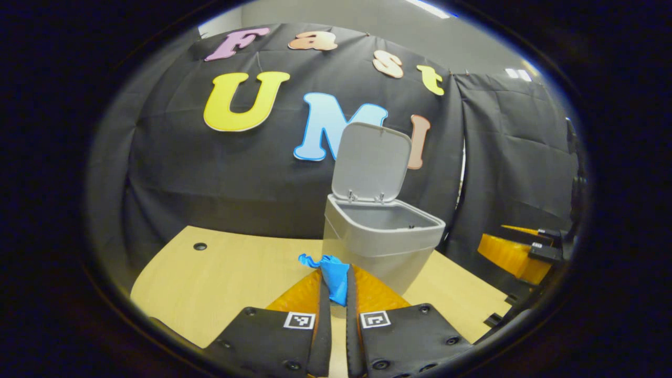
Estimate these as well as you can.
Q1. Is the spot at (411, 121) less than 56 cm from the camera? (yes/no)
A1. no

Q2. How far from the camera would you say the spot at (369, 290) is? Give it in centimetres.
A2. roughly 9.1 cm

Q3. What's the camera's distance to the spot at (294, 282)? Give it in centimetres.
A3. roughly 41.4 cm

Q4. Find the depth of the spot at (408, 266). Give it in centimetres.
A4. roughly 26.7 cm

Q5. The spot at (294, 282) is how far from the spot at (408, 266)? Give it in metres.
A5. roughly 0.324 m

